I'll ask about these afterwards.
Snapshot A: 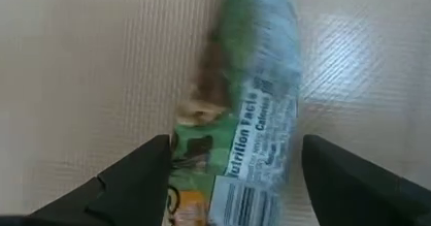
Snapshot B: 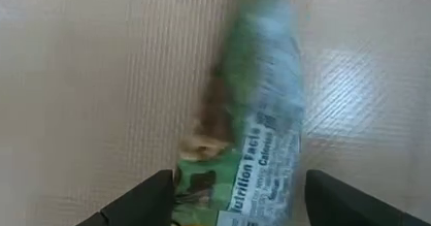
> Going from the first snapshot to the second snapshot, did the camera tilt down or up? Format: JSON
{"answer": "up"}
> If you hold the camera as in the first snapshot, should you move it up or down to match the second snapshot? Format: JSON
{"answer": "up"}
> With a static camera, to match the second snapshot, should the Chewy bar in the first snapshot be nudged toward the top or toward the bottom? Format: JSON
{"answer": "toward the bottom"}
